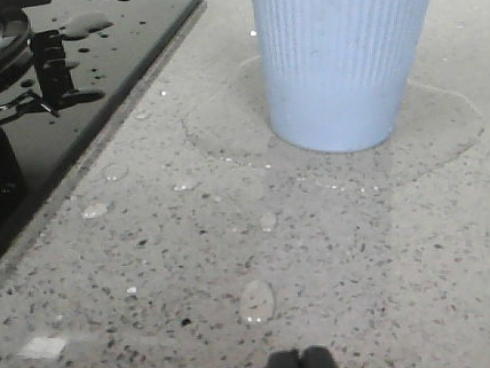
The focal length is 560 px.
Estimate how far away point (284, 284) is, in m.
0.178
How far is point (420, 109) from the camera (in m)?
0.283
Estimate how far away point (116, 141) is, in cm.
24.7
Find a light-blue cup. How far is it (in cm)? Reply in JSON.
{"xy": [338, 36], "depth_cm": 20.3}
